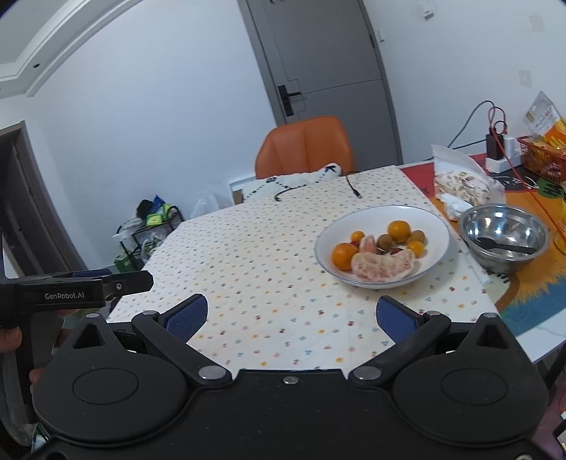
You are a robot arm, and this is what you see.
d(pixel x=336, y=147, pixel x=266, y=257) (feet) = 2.4
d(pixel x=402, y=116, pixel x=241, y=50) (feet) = 4.1
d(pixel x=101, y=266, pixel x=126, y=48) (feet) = 7.4
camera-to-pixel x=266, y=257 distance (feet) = 1.6
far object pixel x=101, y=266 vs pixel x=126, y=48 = pixel x=101, y=266
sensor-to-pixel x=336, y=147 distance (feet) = 3.4
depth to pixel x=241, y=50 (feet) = 5.1
